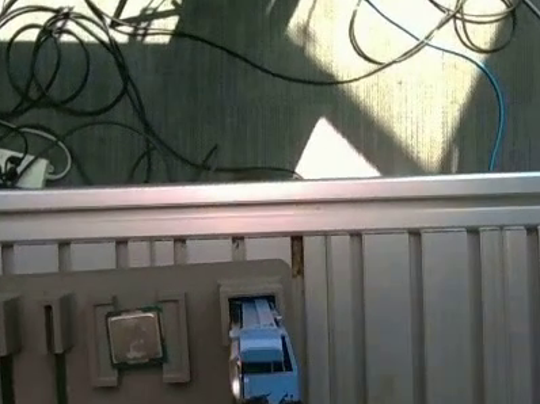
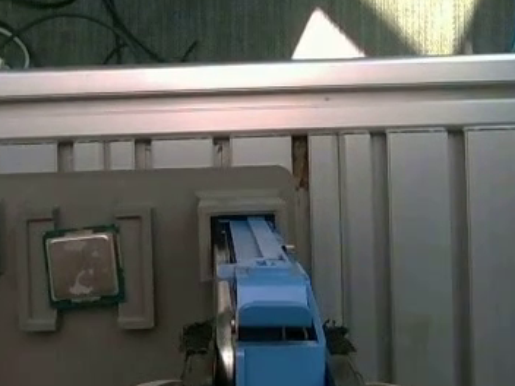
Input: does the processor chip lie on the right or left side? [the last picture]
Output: left
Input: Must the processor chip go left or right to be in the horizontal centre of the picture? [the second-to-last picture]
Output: right
